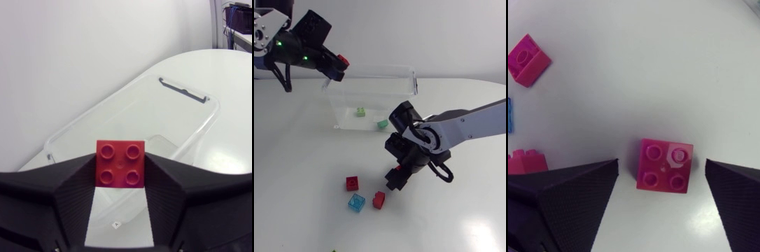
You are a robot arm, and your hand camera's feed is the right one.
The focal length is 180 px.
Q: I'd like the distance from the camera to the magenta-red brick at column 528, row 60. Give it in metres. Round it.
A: 0.12 metres or so.
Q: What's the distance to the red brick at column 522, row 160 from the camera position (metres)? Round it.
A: The depth is 0.10 metres.
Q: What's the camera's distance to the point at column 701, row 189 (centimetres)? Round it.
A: 12 centimetres.
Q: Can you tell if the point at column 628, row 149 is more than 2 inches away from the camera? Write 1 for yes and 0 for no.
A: 1
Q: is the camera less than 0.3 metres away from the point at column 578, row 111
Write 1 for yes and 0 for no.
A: 1
